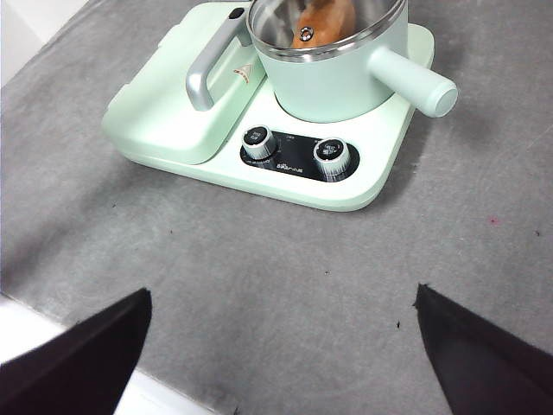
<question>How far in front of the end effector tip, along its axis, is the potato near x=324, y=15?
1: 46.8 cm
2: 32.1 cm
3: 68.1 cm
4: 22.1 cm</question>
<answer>2</answer>
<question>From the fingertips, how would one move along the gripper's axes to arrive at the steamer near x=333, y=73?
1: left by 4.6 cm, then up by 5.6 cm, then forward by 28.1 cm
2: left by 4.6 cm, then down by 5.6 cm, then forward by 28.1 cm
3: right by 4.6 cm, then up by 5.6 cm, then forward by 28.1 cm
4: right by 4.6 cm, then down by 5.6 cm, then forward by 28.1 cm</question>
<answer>3</answer>
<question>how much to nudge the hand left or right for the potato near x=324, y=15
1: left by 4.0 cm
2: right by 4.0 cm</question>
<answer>2</answer>
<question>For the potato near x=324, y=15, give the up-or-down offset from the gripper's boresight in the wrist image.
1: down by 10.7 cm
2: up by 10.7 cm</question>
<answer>2</answer>
